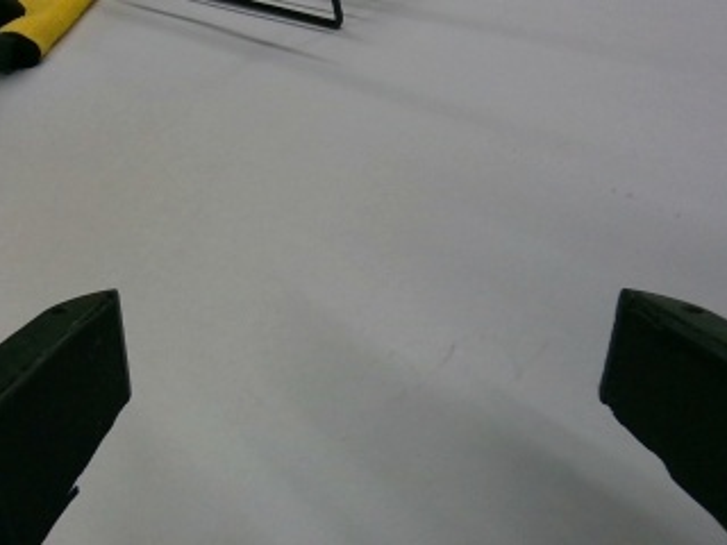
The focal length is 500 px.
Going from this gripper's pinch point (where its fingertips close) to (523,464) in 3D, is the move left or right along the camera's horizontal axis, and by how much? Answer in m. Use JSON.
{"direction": "right", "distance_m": 0.040}

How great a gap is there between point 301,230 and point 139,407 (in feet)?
0.27

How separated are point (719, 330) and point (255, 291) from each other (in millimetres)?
126

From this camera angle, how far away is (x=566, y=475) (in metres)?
0.12

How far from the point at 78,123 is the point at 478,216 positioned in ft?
0.71

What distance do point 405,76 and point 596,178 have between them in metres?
0.10

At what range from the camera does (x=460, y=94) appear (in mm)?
214

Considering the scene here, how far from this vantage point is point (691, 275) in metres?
0.15

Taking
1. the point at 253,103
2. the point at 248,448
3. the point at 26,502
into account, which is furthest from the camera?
the point at 253,103

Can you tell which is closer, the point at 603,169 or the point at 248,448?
the point at 248,448

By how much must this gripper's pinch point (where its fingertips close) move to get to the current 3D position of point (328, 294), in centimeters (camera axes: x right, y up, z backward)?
(-1.0, -0.1, -4.9)

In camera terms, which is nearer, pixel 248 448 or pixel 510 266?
pixel 248 448

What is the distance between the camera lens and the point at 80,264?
18.7 cm

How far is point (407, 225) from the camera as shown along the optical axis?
174mm

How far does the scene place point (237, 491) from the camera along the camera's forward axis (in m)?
0.13

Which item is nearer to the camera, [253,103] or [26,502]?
[26,502]

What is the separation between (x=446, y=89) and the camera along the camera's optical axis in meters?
0.22

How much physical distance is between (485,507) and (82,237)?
0.588ft

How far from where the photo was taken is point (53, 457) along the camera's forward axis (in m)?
0.07

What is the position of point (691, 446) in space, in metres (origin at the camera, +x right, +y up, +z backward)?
(0.049, -0.026, -0.079)

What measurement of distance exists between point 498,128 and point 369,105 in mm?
57

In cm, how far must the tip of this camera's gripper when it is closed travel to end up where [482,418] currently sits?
4.9

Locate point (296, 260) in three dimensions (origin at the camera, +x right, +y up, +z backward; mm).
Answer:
(-24, 4, -172)

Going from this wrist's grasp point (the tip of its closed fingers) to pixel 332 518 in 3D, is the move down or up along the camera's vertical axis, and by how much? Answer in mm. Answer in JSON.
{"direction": "down", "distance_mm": 54}

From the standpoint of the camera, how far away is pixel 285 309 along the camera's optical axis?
16.0 cm

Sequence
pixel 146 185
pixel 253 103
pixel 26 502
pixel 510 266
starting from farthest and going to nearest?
pixel 253 103, pixel 146 185, pixel 510 266, pixel 26 502

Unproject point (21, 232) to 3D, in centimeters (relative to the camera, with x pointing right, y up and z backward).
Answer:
(-15.1, 1.8, -20.4)
